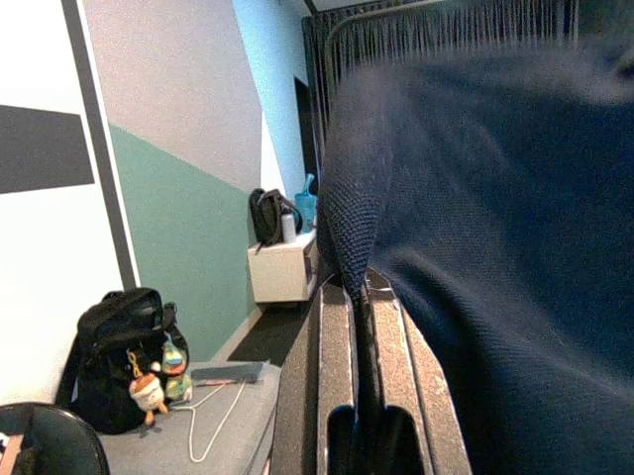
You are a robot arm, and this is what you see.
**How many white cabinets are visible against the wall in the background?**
One cabinet.

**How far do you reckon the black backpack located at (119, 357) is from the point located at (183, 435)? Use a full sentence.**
Going straight from the black backpack located at (119, 357) to the point located at (183, 435) covers 23.9cm.

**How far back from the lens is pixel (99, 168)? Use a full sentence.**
Pixel (99, 168) appears at a camera distance of 113.9cm.

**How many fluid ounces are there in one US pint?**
There are 16 US fluid ounces in one US pint.

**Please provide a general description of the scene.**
Dark blue fabric fills much of the right side of the view, close to the camera. On the left, a dark bag and a pale cable rest on a grey surface, and further back various belongings sit on a white cabinet. Dark curtains hang in the background beside a wall with coloured panels.

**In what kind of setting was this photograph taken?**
The photograph was taken indoors, in a room with walls painted in geometric blocks of colour.

